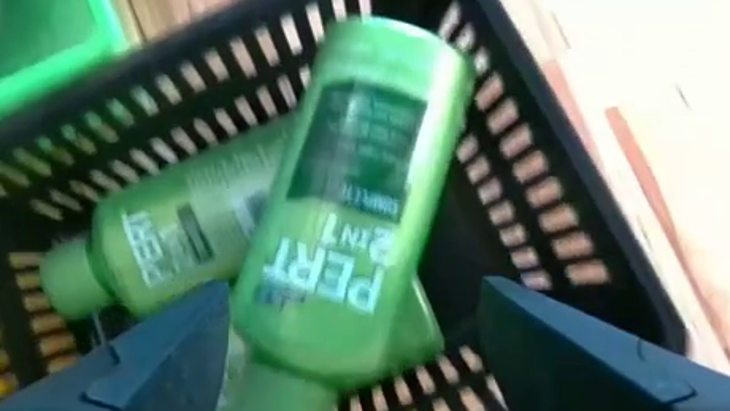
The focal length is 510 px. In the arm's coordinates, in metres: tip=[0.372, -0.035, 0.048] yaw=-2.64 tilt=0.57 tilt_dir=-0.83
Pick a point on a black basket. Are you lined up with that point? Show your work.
Black basket: at (543, 161)
Spot straight below the gripper: (364, 293)
Offset right in the picture ≈ 0.041 m
Offset up in the picture ≈ 0.030 m
Picture right, in the arm's axes = (cos(yaw), sin(yaw)) = (cos(-2.64), sin(-2.64)) = (-0.877, -0.481)
Picture up, in the arm's axes = (-sin(yaw), cos(yaw)) = (0.481, -0.877)
Move = offset right * picture right + offset up * picture up = 0.041 * (-0.877, -0.481) + 0.030 * (0.481, -0.877) = (-0.022, -0.046) m
New position = tip + move = (0.372, -0.035) + (-0.022, -0.046) = (0.350, -0.081) m
Distance to move = sqrt((-0.022)^2 + (-0.046)^2) = 0.051 m
Lined up (within 0.02 m)? 0.051 >= 0.02, so no
